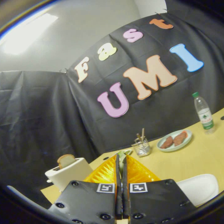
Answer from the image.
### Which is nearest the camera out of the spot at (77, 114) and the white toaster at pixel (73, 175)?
the white toaster at pixel (73, 175)

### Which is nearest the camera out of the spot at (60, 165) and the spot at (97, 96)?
the spot at (60, 165)

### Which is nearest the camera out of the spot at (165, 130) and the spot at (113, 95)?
the spot at (165, 130)

